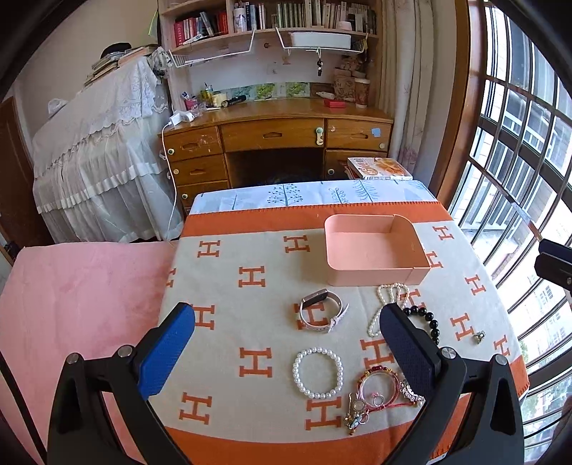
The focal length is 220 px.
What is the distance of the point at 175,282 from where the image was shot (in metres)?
0.37

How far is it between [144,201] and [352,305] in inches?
47.52

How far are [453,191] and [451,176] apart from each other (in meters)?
0.09

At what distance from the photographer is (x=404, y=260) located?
1.220 ft

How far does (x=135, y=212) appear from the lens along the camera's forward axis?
1.11 m

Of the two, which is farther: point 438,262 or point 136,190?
point 136,190

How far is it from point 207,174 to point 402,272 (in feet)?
3.48

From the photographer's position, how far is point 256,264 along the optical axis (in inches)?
15.38

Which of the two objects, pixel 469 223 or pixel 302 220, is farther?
pixel 469 223

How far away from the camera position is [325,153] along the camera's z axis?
100.6 centimetres

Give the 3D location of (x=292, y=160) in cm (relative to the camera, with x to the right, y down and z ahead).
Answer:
(4.7, -52.3, 132.3)

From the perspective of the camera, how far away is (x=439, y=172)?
77.1cm

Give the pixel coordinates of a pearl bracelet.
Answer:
(317, 368)

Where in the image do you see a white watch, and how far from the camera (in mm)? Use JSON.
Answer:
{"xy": [322, 311], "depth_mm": 322}

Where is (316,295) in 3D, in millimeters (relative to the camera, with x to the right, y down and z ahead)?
(47, 78, 317)

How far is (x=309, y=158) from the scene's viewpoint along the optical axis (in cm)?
124.7

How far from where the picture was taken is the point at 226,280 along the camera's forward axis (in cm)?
37.0

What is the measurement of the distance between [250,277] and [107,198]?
1268 millimetres

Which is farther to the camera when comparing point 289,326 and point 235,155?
point 235,155
